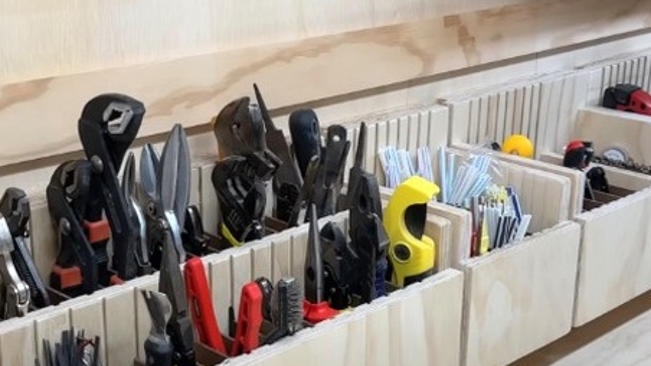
Can you tell how far the spot at <609, 97> is from the camera in feet?
6.1 ft

The yellow and black tool near <411, 231>: less than 8 ft from camera? Write 1 for yes and 0 for no.
1

How far away from the viewer does the spot at <424, 252> sit in feet?
4.5 ft

At what distance from the camera does the spot at <108, 218> appear in feet?
4.2 ft

How far would I have to move to get from the yellow and black tool near <411, 231> to the spot at <108, 218> in a straight line in feet?
0.8 ft

Estimate the camera's range to the spot at <442, 274>. Report lengths in feet.
4.5 ft

